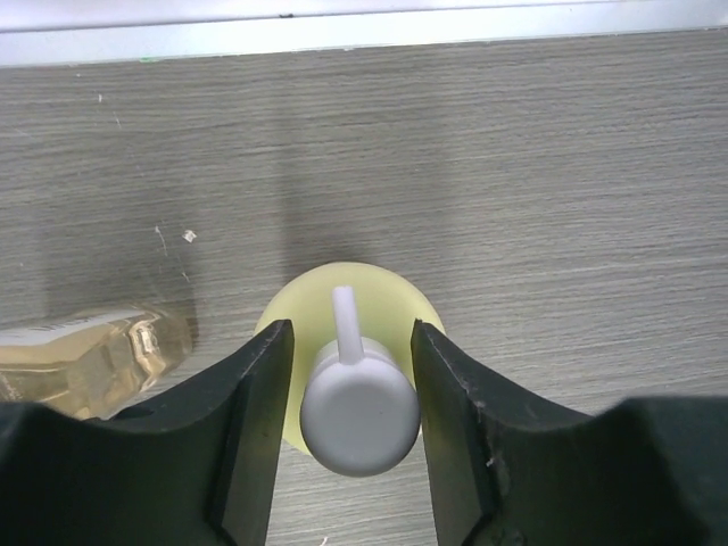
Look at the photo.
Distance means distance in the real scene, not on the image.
From the spot at (x=424, y=362), how far is the spot at (x=610, y=85)? Roughly is fine.

10 in

Depth to the spot at (x=610, y=85), please. Roughly is fine.

11 in

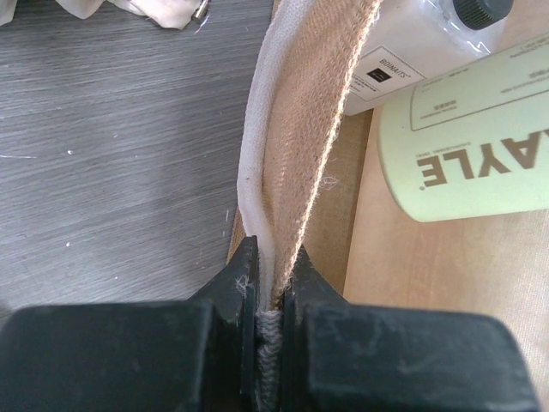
From the spot at (x=280, y=394), how far is the spot at (x=188, y=71)? Roughly is fine.

11 in

Depth to the spot at (x=280, y=394), please. Roughly is fine.

3 in

